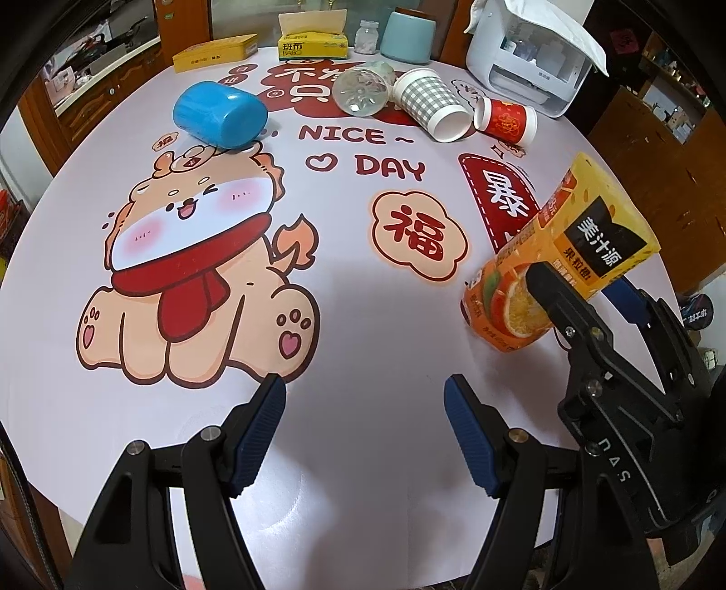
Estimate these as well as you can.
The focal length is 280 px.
For the red paper cup seen at (x=506, y=120) and the spot at pixel (x=287, y=499), whose distance to the camera is larger? Use a full sentence.

In terms of distance to the camera, between the red paper cup seen at (x=506, y=120) and the spot at pixel (x=287, y=499) the larger belongs to the red paper cup seen at (x=506, y=120).

Out of the spot at pixel (x=556, y=363) and the checked paper cup seen at (x=430, y=106), which is closer in? Use a full sentence.

Comparing how far the spot at pixel (x=556, y=363) and the checked paper cup seen at (x=430, y=106) are from the camera, the nearer is the spot at pixel (x=556, y=363).

How much more remote from the camera is the spot at pixel (x=393, y=269) than the spot at pixel (x=223, y=361)? Use a full sentence.

Subtracting the depth of the spot at pixel (x=223, y=361) from that of the spot at pixel (x=393, y=269) gives 0.042 m.

Looking at this photo, what's the depth of the blue cup seen at (x=220, y=113)? Use a full sentence.

The depth at the blue cup seen at (x=220, y=113) is 0.183 m.

Work out how far the spot at pixel (x=426, y=307) is from the camera's viewpoint. Use a full sentence.

From the lens, the spot at pixel (x=426, y=307) is about 0.186 m away.

Which sits in front relative to the camera, the spot at pixel (x=424, y=321) or the spot at pixel (x=506, y=323)? Use a full sentence.

In the comparison between the spot at pixel (x=424, y=321) and the spot at pixel (x=506, y=323), the closer to the camera is the spot at pixel (x=506, y=323).

